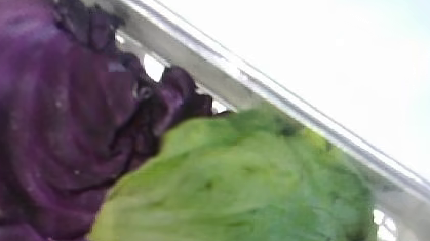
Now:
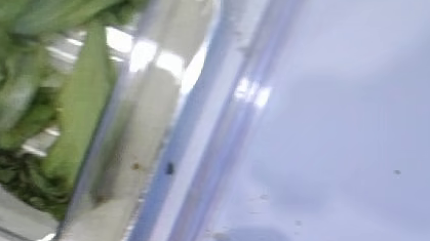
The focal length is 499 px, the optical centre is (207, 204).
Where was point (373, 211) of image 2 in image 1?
out of view
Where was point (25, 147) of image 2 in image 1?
out of view
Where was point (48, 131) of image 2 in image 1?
out of view
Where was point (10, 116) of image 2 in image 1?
out of view
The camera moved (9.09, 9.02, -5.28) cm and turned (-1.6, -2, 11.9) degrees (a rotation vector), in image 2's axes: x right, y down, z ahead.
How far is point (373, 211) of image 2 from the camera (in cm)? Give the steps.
Match in image 1: out of view, so can't triangulate
Depth by eye ≈ 23.8 cm
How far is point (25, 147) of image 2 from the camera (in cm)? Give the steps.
Match in image 1: out of view, so can't triangulate
Depth by eye ≈ 23.9 cm
